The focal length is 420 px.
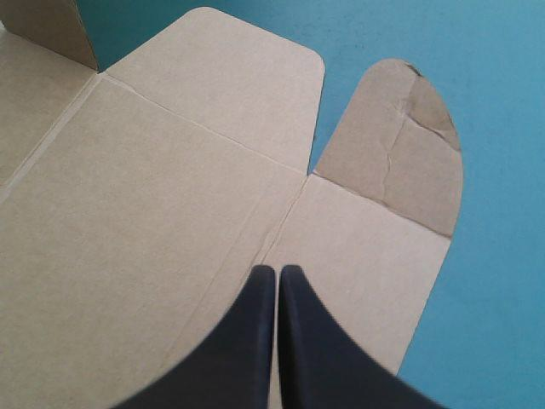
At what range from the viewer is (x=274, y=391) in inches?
8.49

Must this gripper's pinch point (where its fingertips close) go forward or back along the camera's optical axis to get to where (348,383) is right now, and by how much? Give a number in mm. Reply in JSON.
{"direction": "back", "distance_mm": 56}

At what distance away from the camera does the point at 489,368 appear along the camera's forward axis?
24.1 cm

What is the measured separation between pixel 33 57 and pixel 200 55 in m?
0.120

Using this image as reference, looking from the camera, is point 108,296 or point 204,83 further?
point 204,83

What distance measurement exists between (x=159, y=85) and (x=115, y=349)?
0.180 metres

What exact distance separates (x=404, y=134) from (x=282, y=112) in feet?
0.291

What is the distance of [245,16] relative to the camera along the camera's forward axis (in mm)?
355

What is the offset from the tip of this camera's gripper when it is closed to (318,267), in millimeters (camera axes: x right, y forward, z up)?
(28, 136, -19)

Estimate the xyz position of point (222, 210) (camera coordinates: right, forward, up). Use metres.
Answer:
(-0.031, 0.270, -0.016)

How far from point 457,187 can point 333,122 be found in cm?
9.6

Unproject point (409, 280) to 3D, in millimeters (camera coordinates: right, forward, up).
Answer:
(85, 260, -59)

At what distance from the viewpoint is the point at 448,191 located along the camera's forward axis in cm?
28.5

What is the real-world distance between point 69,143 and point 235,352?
250 millimetres

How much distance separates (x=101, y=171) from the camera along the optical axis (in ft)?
0.904

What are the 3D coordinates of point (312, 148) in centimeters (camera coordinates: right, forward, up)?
(2.9, 29.7, 2.5)

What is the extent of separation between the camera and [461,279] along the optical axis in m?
0.262

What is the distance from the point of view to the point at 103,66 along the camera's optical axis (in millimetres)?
317

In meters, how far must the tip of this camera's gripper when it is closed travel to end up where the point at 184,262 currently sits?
0.143

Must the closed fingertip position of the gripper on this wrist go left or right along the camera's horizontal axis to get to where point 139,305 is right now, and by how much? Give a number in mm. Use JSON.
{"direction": "left", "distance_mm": 77}

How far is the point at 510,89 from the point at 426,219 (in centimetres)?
12.9

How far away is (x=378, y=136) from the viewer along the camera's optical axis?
301 millimetres

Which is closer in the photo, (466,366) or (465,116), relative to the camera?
(466,366)

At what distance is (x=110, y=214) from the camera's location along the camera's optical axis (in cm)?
26.4
